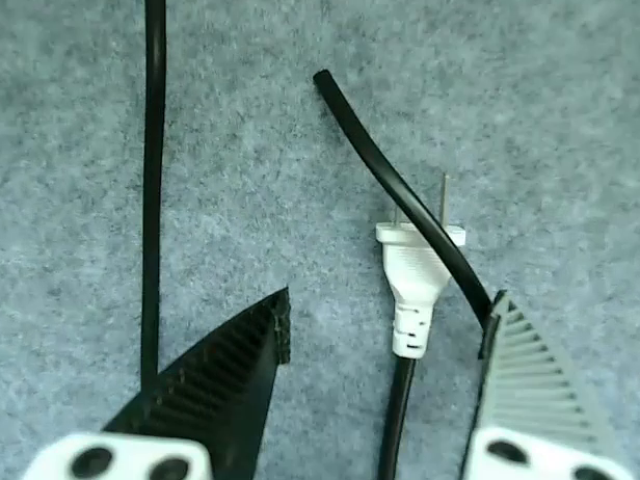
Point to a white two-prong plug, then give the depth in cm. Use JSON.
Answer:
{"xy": [415, 289], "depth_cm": 13.3}

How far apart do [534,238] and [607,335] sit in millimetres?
34

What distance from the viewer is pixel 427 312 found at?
13.5cm

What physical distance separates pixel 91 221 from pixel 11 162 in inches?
1.28

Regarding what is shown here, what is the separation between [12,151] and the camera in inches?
5.90

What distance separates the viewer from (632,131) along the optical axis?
0.127 m

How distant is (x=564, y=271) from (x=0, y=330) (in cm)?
17.9

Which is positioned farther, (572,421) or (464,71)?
(464,71)

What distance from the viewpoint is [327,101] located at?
133mm

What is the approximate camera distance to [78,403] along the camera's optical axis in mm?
157

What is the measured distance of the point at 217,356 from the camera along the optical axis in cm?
10.2

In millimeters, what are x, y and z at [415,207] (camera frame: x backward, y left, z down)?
(-121, -25, -8)

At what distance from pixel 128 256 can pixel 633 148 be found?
15.0 centimetres

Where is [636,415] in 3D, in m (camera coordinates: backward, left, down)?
(-0.136, -0.091, 0.050)

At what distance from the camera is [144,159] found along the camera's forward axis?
0.471 ft

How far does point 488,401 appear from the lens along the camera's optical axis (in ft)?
0.286

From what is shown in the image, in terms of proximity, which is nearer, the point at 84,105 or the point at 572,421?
the point at 572,421
